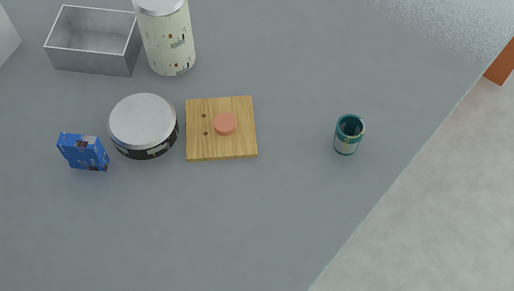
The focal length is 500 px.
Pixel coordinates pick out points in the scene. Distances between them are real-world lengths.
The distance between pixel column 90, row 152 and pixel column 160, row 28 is 17.1 centimetres.
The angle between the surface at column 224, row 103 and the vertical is 90°.
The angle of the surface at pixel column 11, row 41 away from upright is 0°.
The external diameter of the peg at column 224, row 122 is 2.9 centimetres.
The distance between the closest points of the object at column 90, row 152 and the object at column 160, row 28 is 14.1 centimetres.
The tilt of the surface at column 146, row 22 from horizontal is 90°.
